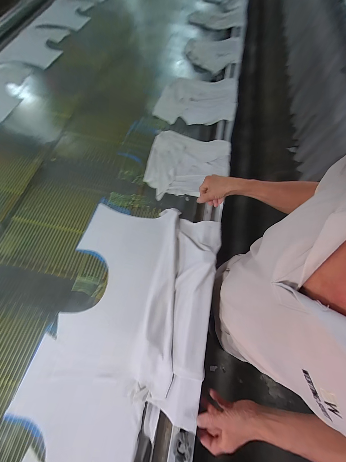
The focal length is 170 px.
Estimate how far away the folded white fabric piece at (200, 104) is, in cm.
78.4
